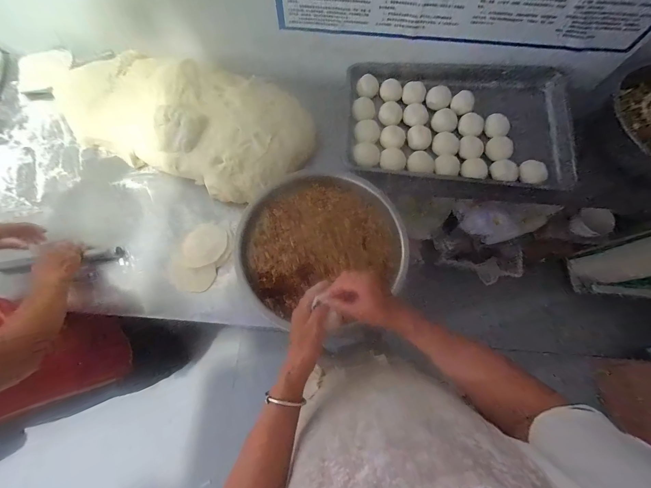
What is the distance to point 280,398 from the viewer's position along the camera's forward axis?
0.383 meters

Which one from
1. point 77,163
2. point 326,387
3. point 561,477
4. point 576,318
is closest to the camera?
point 561,477

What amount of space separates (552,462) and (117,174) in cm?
103.9

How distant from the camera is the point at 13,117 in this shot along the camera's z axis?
819 millimetres

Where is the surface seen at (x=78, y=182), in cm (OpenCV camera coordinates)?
(-69.8, -17.4, 77.3)

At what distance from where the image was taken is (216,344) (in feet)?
4.145

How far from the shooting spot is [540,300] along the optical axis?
1141 millimetres

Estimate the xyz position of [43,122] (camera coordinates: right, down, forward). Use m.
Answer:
(-0.844, -0.364, 0.819)

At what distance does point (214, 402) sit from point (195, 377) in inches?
6.44

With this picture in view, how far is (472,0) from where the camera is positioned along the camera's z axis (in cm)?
68.4

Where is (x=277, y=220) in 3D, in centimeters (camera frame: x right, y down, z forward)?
(-11.7, -5.7, 66.3)

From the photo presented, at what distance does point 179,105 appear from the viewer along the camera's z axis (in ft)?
2.315

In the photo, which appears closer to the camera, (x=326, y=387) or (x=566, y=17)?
(x=326, y=387)

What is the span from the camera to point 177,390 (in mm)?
1263

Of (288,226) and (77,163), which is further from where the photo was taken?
(77,163)

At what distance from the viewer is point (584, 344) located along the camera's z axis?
1111mm

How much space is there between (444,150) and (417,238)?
17.11 inches

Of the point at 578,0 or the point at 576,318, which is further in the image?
the point at 576,318

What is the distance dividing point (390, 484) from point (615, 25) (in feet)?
3.719

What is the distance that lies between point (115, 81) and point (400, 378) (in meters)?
1.033

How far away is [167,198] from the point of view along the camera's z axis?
0.764 metres

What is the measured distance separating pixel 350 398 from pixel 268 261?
343 mm

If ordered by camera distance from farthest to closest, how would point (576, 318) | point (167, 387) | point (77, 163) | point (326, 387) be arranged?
point (167, 387), point (576, 318), point (77, 163), point (326, 387)
